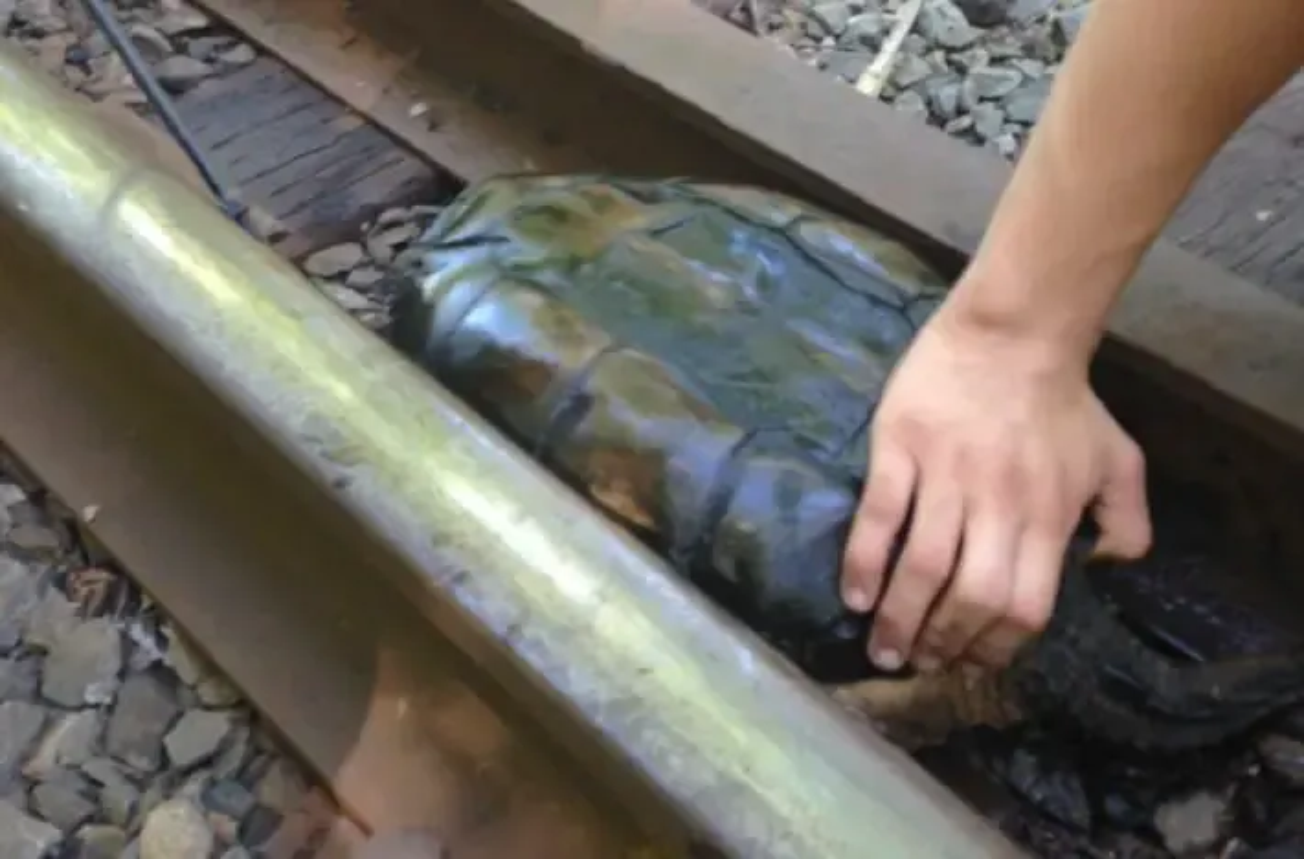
Q1. Range to the turtle shell at [684, 369], in meters?
A1. 1.28 m

Q2. Could you tell me how far apart the gray stone at [140, 722] and the turtle shell at [684, 369] really are, in meters?
A2. 0.33 m

Q3. is the turtle shell at [684, 369] thinner than 0.41 m across
Return a boolean.
A3. True

Q4. What distance separates the gray stone at [140, 722] from the camera, in meters?
A4. 1.34 m

